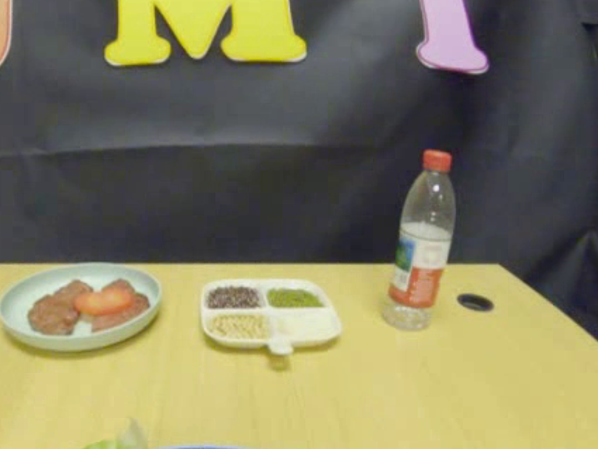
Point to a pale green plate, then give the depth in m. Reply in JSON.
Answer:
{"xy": [35, 289], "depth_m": 0.509}

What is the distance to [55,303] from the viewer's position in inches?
19.04

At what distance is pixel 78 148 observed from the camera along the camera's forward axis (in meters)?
0.710

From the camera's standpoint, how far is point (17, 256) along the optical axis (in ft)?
2.361

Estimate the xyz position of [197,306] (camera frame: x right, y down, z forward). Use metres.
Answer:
(-0.126, 0.117, 0.551)

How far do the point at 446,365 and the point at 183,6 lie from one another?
29.38 inches

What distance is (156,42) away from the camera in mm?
711

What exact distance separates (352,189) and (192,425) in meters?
0.603

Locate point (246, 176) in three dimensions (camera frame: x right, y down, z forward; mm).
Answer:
(-88, -96, 792)

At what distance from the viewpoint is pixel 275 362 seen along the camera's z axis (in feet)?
1.448

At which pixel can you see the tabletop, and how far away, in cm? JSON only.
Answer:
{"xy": [474, 301], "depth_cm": 63.3}

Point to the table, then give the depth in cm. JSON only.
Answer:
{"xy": [373, 399], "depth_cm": 39.3}

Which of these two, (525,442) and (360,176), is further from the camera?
(360,176)

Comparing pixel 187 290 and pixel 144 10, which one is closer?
pixel 187 290

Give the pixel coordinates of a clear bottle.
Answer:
(421, 244)

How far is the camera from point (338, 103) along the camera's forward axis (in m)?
0.798

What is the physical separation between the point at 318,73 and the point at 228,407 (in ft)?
2.144

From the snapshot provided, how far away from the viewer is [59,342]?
393 millimetres

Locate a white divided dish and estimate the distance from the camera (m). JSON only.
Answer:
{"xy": [320, 324], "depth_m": 0.506}

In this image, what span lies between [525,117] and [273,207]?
0.605m

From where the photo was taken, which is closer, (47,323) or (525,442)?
(525,442)

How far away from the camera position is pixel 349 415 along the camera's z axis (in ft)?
1.198
